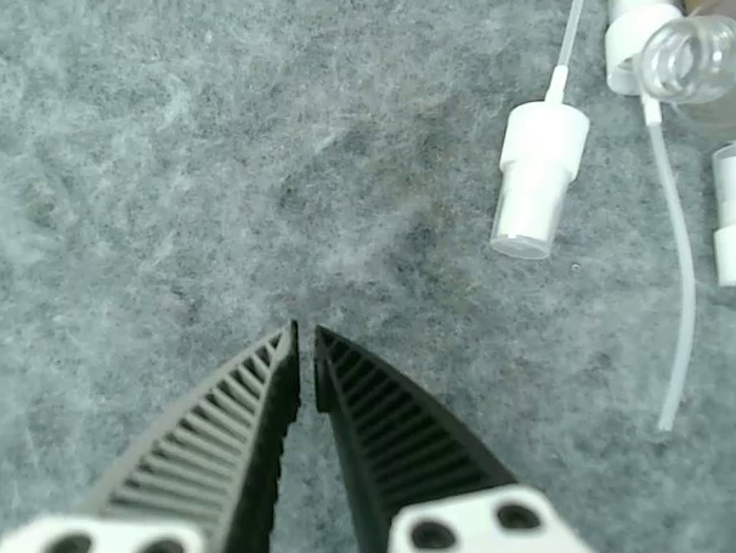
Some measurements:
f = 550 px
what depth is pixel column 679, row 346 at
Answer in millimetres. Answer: The depth is 150 mm.
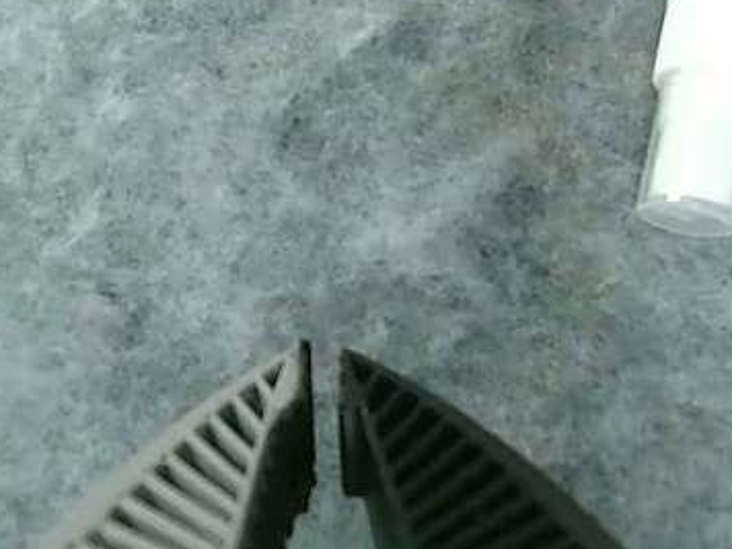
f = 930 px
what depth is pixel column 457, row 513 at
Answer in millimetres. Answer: The depth is 99 mm.
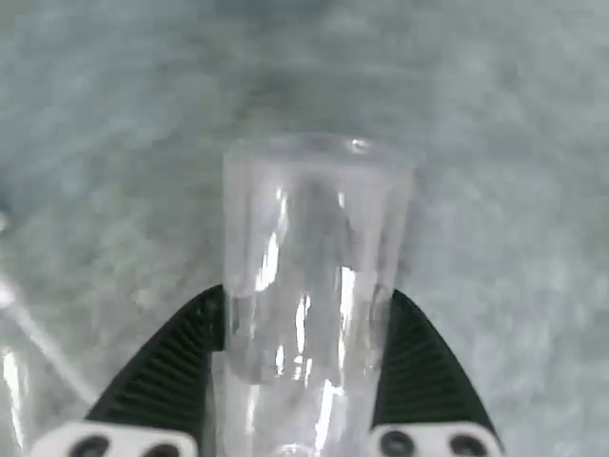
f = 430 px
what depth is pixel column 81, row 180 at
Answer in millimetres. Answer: The depth is 124 mm.
